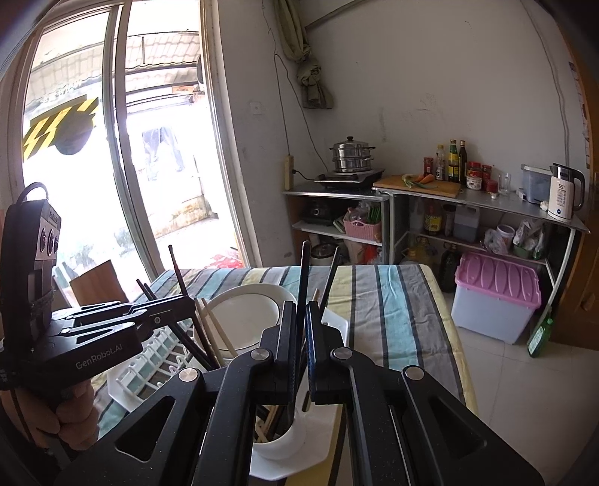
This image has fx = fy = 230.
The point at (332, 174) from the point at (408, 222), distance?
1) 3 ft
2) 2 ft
2) 2 ft
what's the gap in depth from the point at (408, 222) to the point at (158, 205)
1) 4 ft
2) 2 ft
1) 4 ft
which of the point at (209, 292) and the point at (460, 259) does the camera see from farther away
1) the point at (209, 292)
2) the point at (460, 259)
2) the point at (460, 259)
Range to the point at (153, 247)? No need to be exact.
4 ft
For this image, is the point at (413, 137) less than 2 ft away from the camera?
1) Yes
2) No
2) No
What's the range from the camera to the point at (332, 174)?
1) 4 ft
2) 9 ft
1) 4 ft
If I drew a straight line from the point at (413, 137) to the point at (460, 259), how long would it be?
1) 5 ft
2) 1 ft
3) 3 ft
3) 3 ft
